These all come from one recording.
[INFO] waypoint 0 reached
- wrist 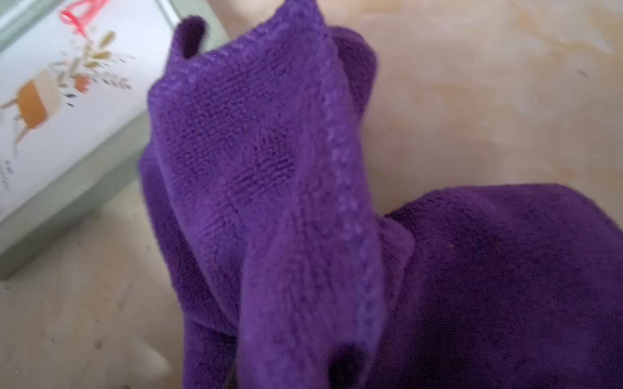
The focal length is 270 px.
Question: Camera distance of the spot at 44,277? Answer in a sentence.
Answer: The camera is 14.1cm from the spot at 44,277.

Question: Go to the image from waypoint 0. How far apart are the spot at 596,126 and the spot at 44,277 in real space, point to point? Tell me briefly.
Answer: roughly 28.6cm

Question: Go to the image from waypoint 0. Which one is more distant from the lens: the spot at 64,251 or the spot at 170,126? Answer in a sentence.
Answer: My answer is the spot at 64,251.

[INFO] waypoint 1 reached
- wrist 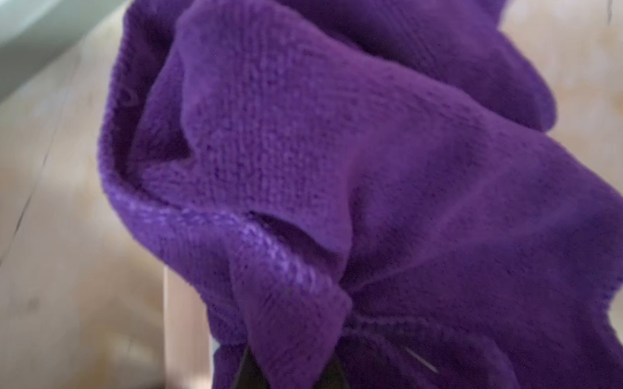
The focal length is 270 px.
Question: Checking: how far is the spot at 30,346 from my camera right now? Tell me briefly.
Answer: Depth: 11.9cm.

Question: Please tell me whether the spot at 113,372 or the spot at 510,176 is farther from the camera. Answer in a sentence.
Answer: The spot at 113,372 is the farther one.

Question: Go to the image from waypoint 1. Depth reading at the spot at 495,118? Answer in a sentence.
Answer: I'd estimate 7.8cm.

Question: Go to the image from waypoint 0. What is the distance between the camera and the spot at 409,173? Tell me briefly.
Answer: About 13.3cm from the camera.

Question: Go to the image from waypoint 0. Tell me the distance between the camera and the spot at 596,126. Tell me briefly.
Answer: Estimated at 12.9cm.

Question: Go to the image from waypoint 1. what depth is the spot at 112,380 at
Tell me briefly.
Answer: About 12.2cm from the camera.

